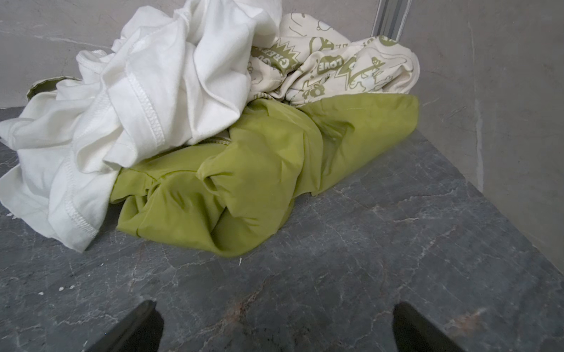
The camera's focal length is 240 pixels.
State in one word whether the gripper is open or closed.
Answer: Open
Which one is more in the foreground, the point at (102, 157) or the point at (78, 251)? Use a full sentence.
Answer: Between the point at (102, 157) and the point at (78, 251), the lens is nearest to the point at (102, 157).
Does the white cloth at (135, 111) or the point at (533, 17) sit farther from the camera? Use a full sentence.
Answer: Of the white cloth at (135, 111) and the point at (533, 17), the one farther from the camera is the point at (533, 17).
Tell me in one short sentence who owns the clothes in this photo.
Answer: I can't tell from the photo who owns them.
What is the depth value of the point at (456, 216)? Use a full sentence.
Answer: The camera sees the point at (456, 216) at a depth of 23.6 centimeters.
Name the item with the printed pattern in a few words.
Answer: A patterned piece of fabric
